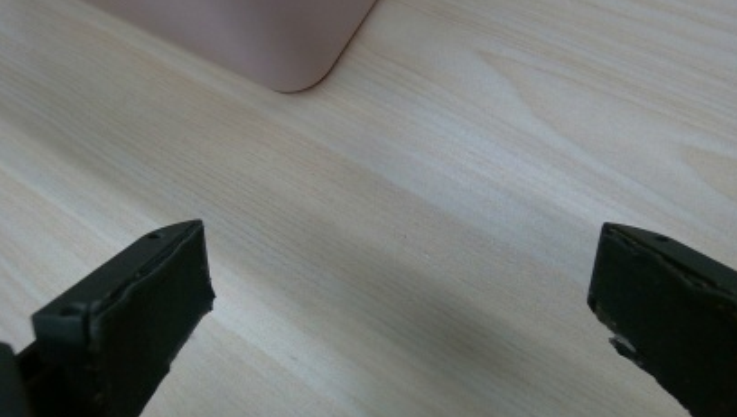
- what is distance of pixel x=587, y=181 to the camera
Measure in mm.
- 149 millimeters
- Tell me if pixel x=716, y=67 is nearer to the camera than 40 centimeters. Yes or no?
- Yes
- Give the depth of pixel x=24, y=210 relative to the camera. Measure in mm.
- 170 millimeters
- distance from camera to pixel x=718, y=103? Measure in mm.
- 151 millimeters
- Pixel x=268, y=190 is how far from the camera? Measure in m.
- 0.161 meters
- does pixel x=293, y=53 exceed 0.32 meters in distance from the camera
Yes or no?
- No
